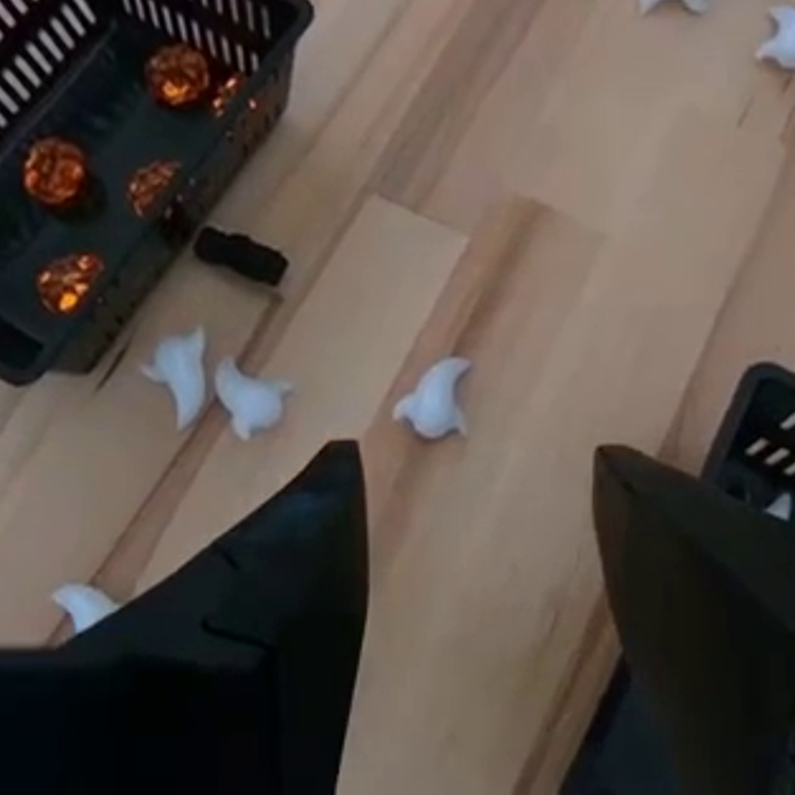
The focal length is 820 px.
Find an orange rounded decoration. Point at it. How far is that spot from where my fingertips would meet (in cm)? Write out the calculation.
Where the fingertips would meet: at (502, 490), depth ≈ 11.0 cm
Orange rounded decoration: at (175, 72), depth ≈ 31.5 cm
Ahead = object depth - fingertip depth = 31.5 - 11.0 = 20.5 cm
Right of the fingertips ≈ -10.6 cm
Down from the fingertips ≈ -12.5 cm
Distance = √(ahead² + right² + down²) = √(20.5² + (-10.6)² + (-12.5)²) = 26.2 cm
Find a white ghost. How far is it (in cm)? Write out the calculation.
Position in the image: (429, 406)
Edge pixels: (427, 439), (433, 365)
Size in the image = √((433 - 427)² + (439 - 365)²) = 74 px
Real size ≈ 2.5 cm
Distance = focal length · real size / size in the image = 820 · 2.5 / 74 = 27.7 cm
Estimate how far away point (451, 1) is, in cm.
33.7
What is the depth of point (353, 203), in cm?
30.9
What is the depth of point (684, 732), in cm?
8.2
